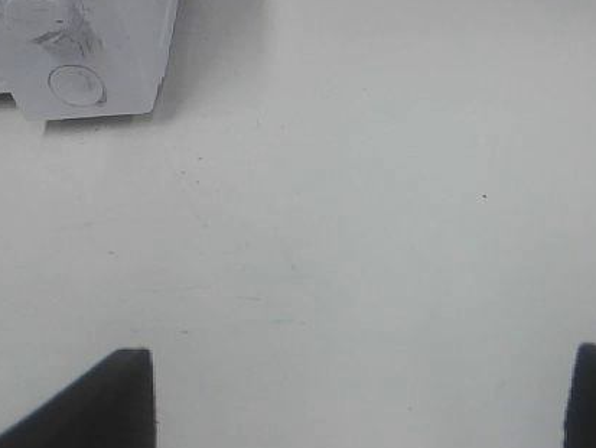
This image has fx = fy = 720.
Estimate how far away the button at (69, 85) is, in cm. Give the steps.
True size ≈ 3.6 cm
Opposite edges: (49, 85), (103, 85)
Size in pixels = 103 − 49 = 54 px
Depth = focal length × true size ÷ size in pixels = 720 × 3.6 ÷ 54 = 48.0 cm
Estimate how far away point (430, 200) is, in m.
0.482
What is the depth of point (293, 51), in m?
0.597
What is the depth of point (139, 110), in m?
0.524
